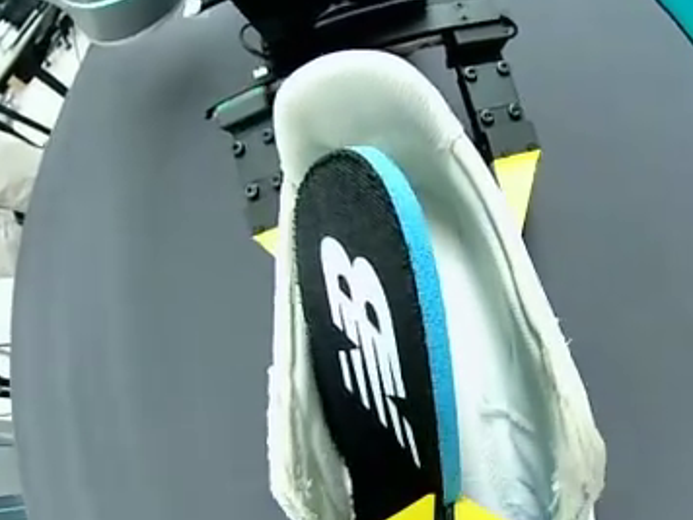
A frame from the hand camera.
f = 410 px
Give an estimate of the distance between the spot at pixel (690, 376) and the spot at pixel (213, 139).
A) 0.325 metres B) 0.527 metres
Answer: A) 0.325 metres
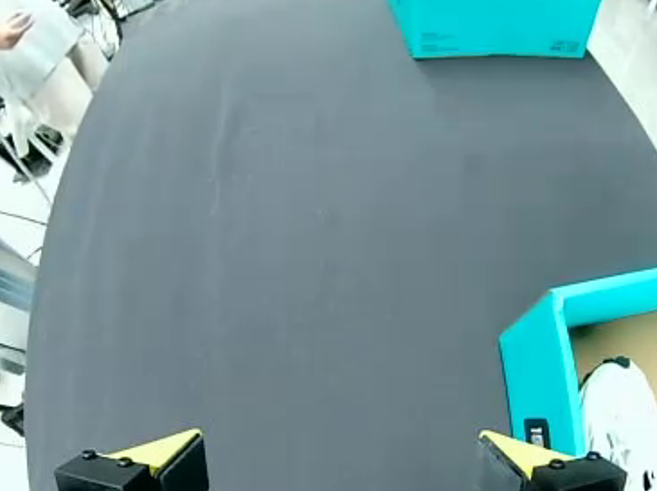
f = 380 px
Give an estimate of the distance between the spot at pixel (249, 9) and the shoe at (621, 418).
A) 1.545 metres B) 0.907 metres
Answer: B) 0.907 metres
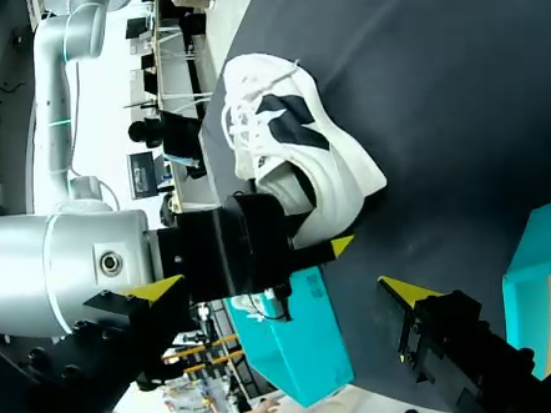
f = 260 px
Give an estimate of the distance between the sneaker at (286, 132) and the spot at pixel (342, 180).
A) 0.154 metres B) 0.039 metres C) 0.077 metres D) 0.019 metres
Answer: C) 0.077 metres
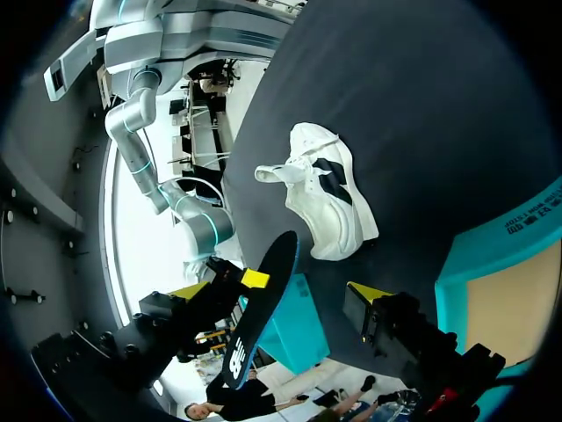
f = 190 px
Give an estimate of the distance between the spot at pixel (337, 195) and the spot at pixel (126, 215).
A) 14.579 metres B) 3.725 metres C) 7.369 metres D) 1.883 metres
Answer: B) 3.725 metres
